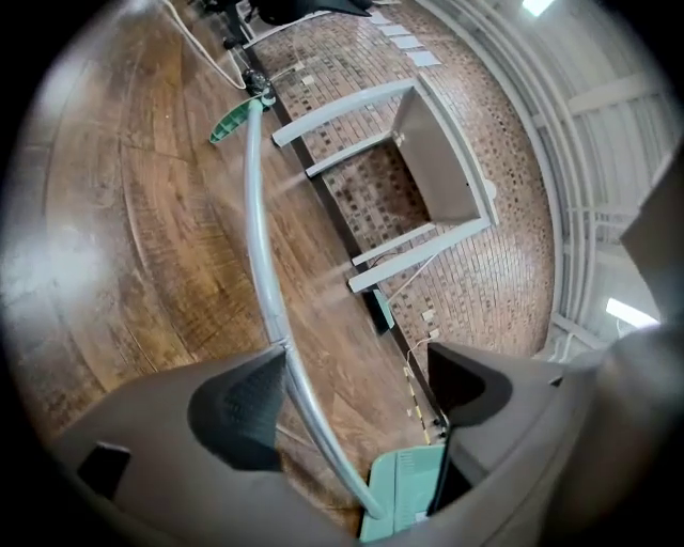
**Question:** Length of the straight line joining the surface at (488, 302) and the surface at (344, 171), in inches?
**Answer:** About 71.5 in

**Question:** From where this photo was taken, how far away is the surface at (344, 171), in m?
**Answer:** About 1.043 m

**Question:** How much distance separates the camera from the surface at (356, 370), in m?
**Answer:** About 0.329 m

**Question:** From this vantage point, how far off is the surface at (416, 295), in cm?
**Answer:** About 130.8 cm

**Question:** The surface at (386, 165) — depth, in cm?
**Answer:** About 102.5 cm

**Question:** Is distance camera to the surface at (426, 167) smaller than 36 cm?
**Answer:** No

